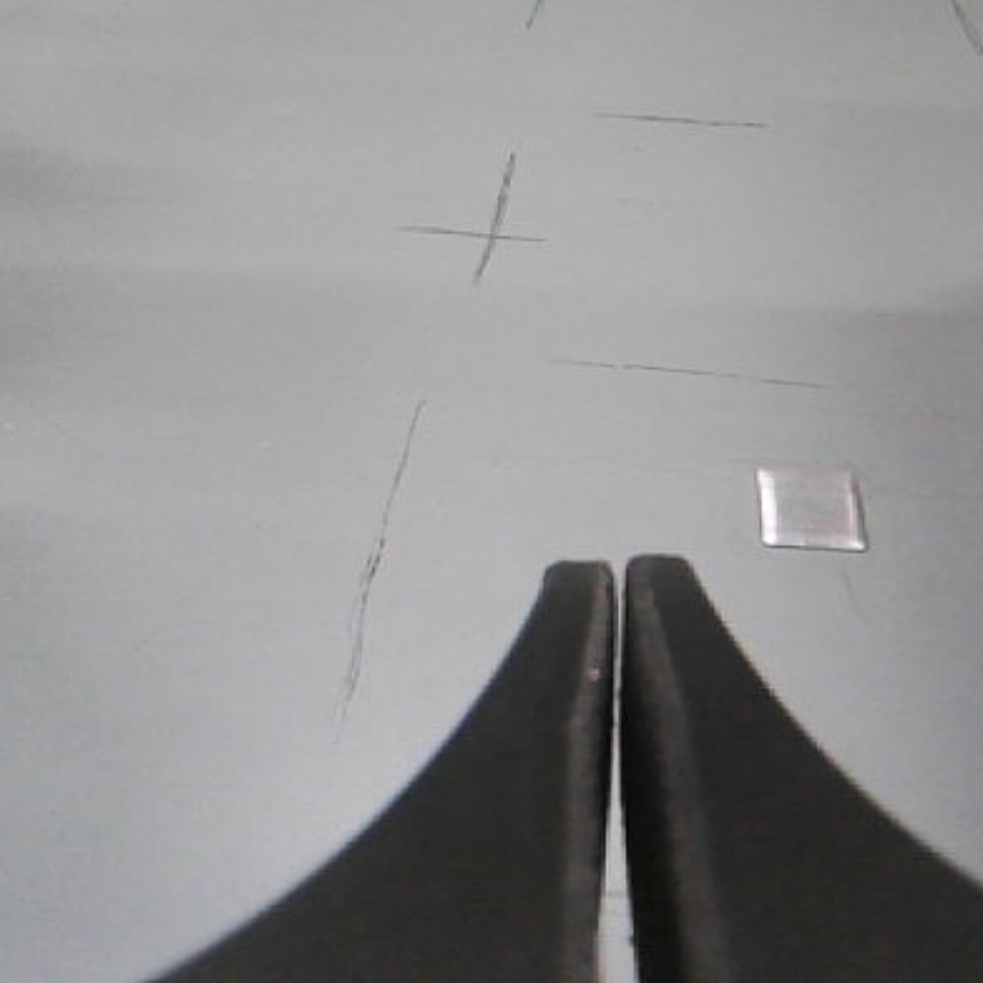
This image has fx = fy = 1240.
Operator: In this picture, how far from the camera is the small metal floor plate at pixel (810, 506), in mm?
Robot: 1415mm
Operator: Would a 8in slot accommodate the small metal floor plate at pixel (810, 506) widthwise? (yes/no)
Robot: Yes
